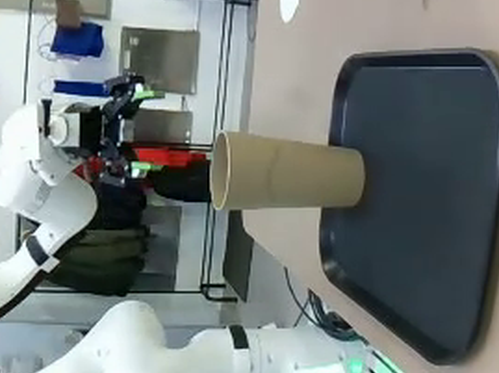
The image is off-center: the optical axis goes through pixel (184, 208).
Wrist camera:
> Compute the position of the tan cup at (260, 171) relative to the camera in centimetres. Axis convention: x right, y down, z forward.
(7.3, -4.6, 68.1)
